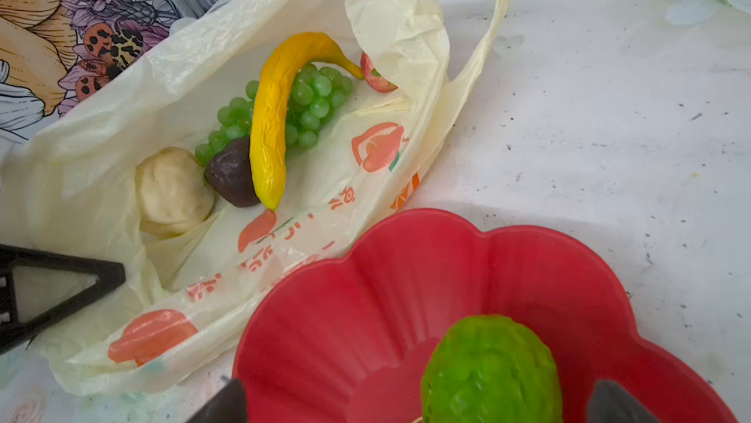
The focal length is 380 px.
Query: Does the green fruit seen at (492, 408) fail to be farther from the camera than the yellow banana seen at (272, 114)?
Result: yes
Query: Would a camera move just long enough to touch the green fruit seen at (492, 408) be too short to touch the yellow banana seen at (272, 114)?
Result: yes
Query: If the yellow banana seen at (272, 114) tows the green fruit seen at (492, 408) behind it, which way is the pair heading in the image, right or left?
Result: left
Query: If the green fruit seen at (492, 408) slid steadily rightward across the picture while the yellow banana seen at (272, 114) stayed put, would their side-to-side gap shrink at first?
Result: no
